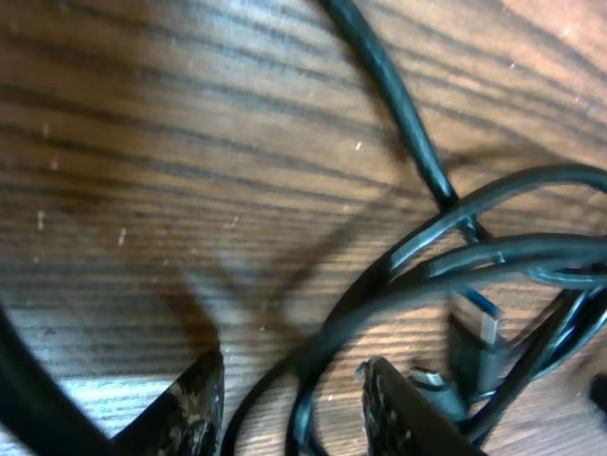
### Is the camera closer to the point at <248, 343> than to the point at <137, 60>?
No

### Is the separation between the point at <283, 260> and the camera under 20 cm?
Yes

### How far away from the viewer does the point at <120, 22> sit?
Relative to the camera, the point at <120, 22> sits at a depth of 5.8 cm.

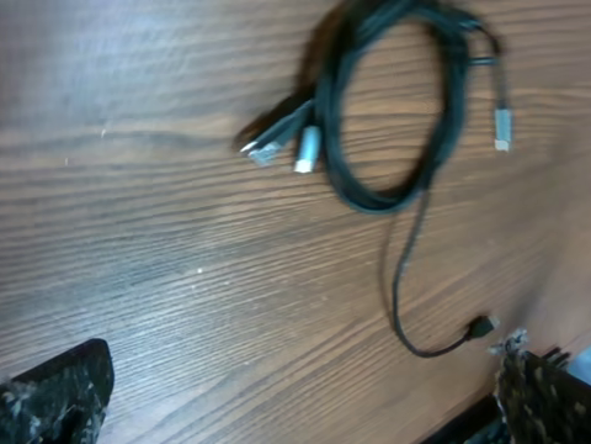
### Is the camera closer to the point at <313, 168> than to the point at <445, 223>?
Yes

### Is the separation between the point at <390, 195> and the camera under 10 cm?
No

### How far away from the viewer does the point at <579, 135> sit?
Relative to the camera, the point at <579, 135> sits at a depth of 40.3 cm.

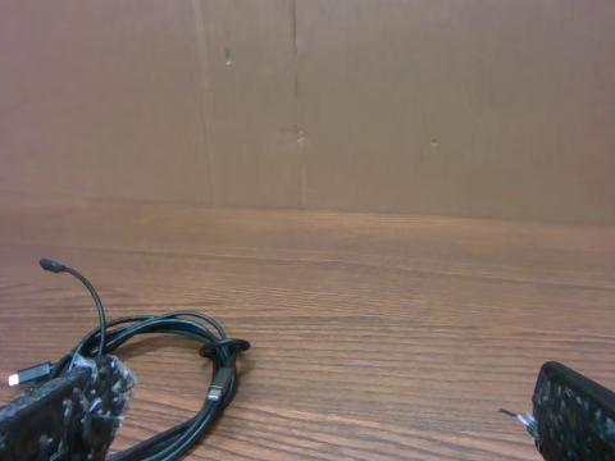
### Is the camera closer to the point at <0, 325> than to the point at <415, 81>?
Yes

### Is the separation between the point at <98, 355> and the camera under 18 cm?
No

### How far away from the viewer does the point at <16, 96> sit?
Relative to the camera, the point at <16, 96> sits at a depth of 68.4 cm.

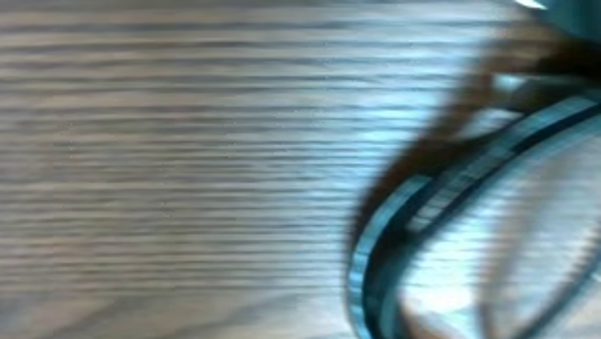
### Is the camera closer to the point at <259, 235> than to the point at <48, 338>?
Yes

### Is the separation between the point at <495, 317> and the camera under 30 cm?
Yes

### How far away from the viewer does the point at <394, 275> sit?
Relative to the camera, the point at <394, 275> sits at a depth of 15.5 cm.

